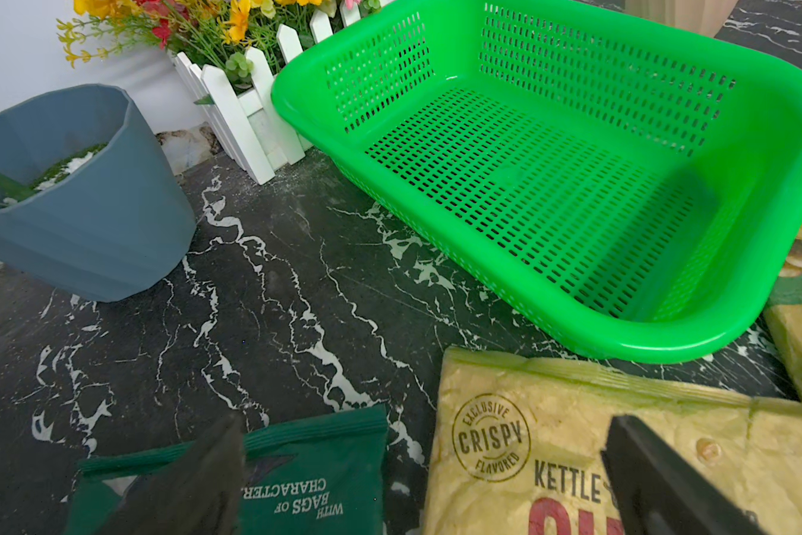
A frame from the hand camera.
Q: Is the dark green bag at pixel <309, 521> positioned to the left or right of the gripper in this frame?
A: Left.
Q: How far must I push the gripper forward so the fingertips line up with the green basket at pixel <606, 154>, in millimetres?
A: 306 millimetres.
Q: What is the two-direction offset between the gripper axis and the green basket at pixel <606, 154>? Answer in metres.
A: Right 0.171 metres, down 0.040 metres.
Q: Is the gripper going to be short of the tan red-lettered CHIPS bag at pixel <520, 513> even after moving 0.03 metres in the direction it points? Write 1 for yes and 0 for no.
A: 1
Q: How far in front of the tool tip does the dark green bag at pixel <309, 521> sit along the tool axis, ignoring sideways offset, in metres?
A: 0.058 metres.
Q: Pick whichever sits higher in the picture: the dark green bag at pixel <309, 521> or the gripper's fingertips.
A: The gripper's fingertips.
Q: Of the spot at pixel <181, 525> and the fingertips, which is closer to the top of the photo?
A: The fingertips.
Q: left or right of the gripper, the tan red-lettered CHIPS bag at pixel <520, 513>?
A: Right.
